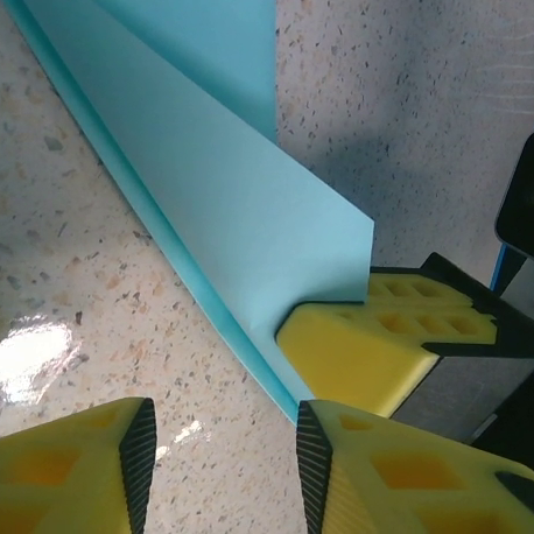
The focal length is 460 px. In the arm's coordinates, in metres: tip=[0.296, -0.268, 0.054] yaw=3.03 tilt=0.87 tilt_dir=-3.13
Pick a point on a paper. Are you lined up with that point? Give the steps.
Paper: pixel (260, 239)
Where the gripper would land if it went straight down: (101, 344)
Offset right in the image ≈ 0.034 m
Offset up in the image ≈ 0.026 m
Image right, in the arm's axes = (cos(yaw), sin(yaw)) = (cos(3.03), sin(3.03)) = (-0.994, 0.111)
Image up, in the arm's axes = (-sin(yaw), cos(yaw)) = (-0.111, -0.994)
Move = offset right · image right + offset up · image up = 0.034 · (-0.994, 0.111) + 0.026 · (-0.111, -0.994) = (-0.037, -0.022) m
Goal = tip + move = (0.296, -0.268) + (-0.037, -0.022) = (0.259, -0.290) m
Distance to move = √((-0.037)² + (-0.022)²) = 0.043 m
Lined up (within 0.02 m)? 0.043 ≥ 0.02, so no
